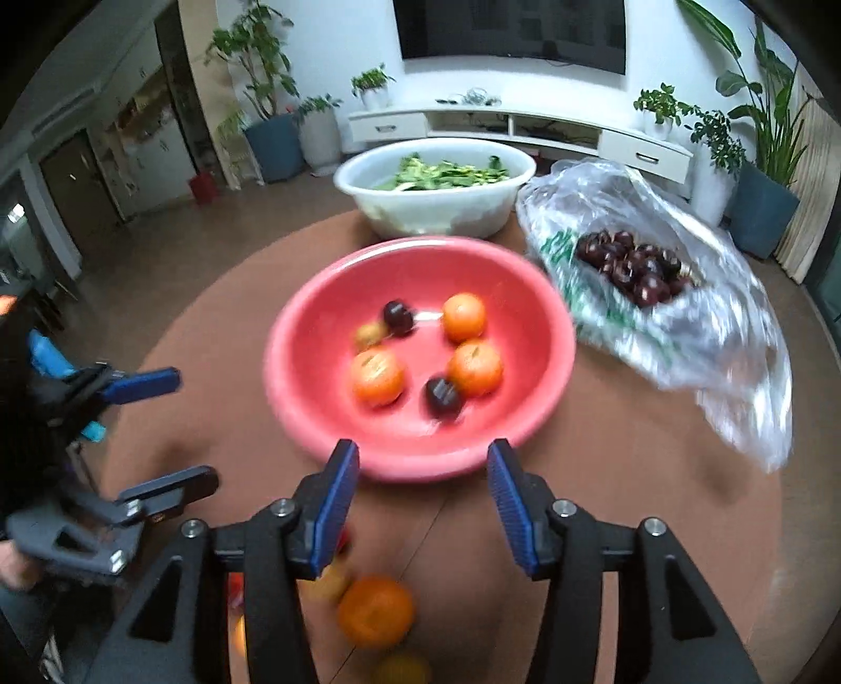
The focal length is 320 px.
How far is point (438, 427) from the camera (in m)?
0.211
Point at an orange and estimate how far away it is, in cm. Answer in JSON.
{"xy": [375, 613], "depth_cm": 12.1}
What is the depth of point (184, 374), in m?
0.271
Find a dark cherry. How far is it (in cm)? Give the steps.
Pixel: (398, 317)
Edge pixels: (389, 302), (407, 334)
Size in pixels = √((407 - 389)² + (334 - 302)²) = 37 px
Actual size ≈ 2.9 cm
Depth = focal length · actual size / size in pixels = 320 · 2.9 / 37 = 25.1 cm
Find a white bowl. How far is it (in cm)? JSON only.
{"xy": [474, 212], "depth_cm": 29.2}
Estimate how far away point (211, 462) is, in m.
0.209
